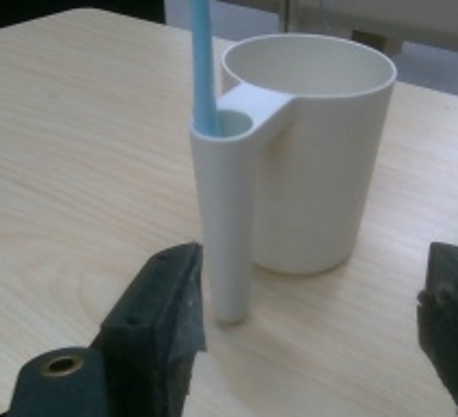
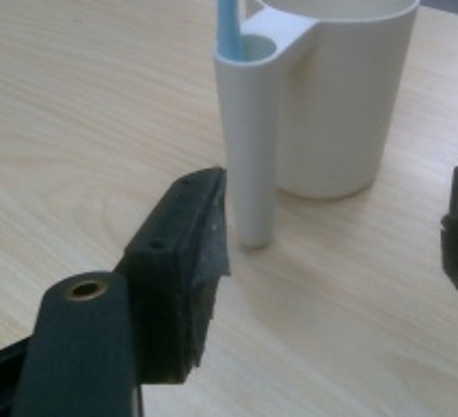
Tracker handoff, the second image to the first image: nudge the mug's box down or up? down
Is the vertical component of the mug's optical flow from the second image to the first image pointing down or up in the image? down
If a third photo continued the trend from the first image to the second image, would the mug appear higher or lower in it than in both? higher
